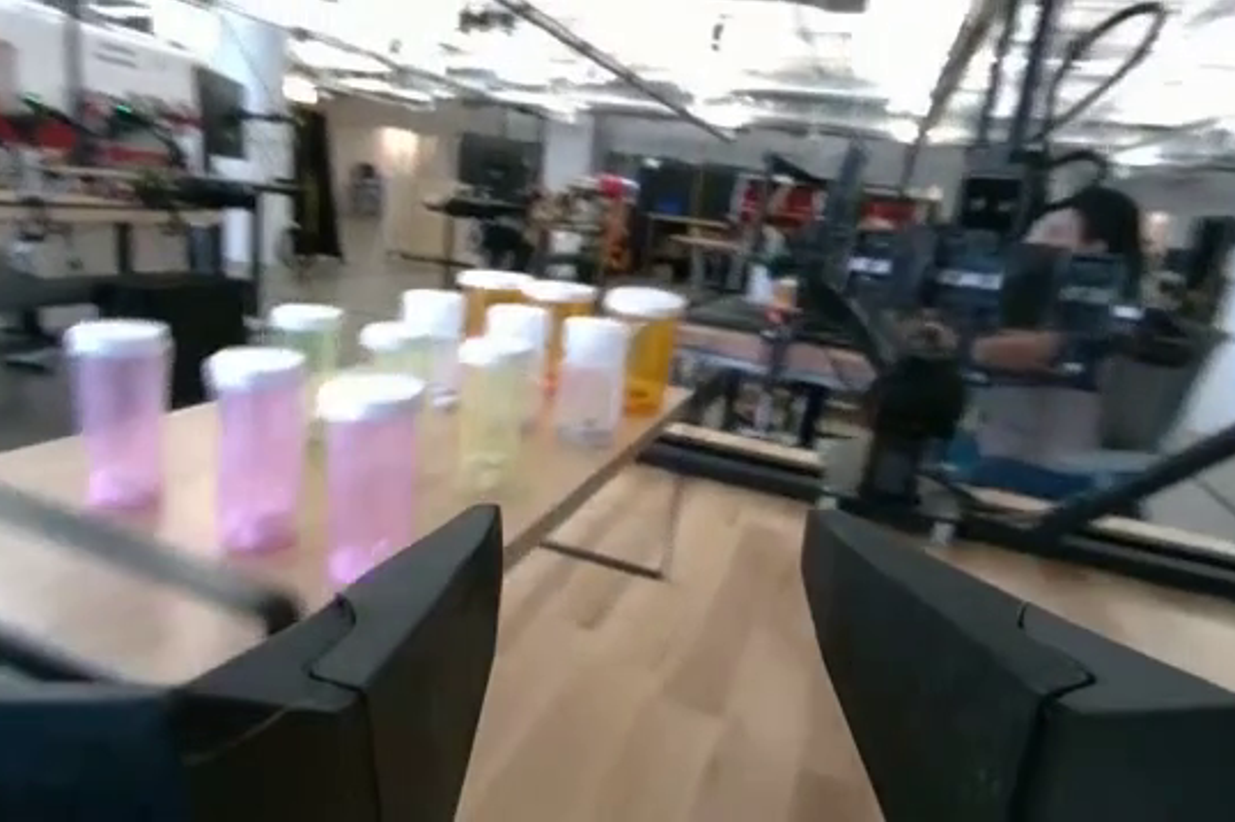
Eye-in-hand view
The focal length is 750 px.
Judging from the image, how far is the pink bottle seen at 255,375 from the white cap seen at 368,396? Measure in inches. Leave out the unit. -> 1.5
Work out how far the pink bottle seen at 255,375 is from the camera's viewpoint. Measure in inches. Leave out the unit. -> 8.7
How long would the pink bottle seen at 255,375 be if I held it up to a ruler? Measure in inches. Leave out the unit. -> 2.5
